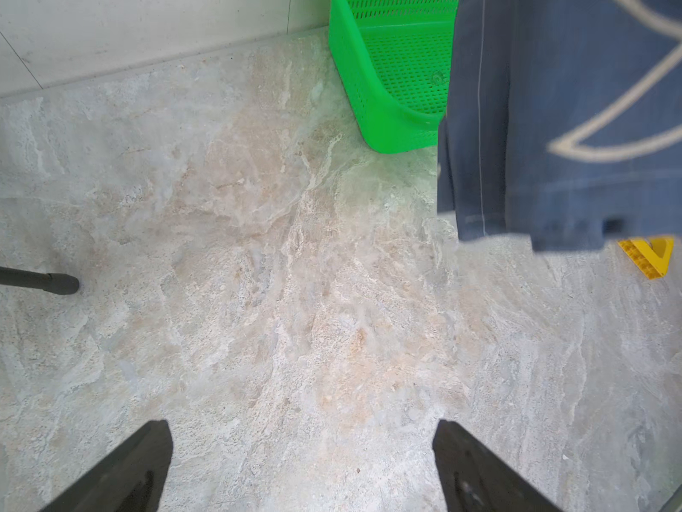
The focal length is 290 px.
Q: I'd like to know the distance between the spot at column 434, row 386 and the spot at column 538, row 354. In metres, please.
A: 0.148
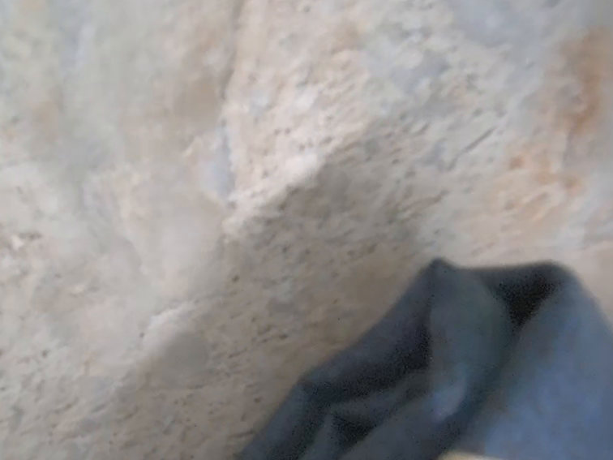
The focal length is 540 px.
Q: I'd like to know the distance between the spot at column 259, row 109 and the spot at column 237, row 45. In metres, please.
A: 0.008
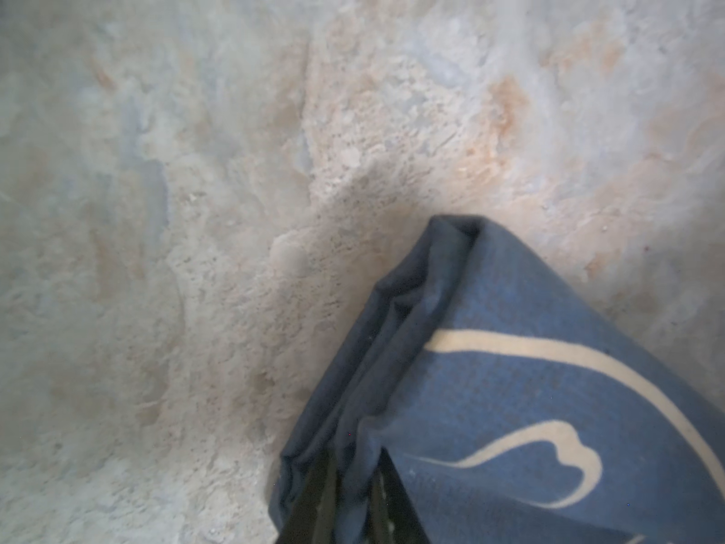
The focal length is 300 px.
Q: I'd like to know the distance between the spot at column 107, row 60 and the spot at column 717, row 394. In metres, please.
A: 0.249
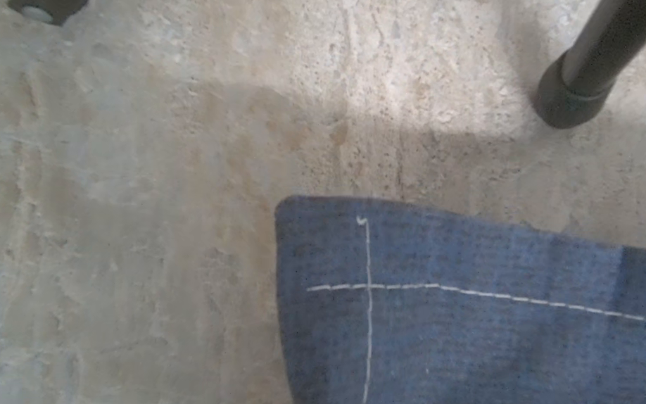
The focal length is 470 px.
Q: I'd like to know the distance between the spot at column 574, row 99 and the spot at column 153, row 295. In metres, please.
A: 0.121
